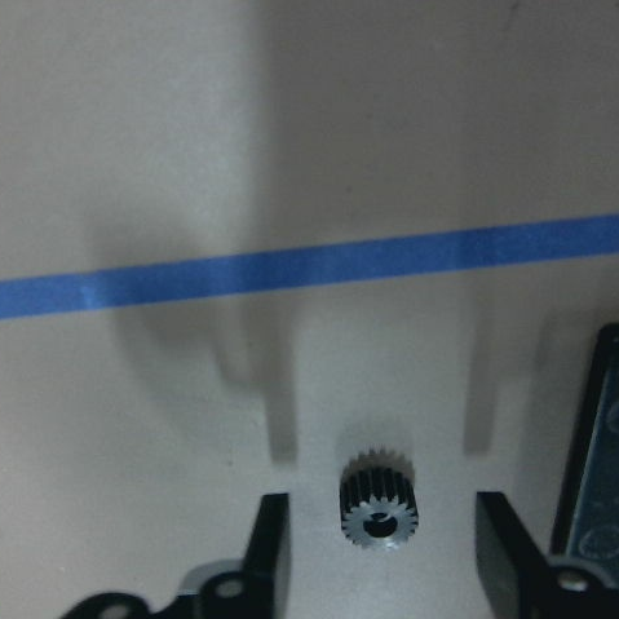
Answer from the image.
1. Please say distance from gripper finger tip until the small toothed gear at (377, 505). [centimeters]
0.5 cm
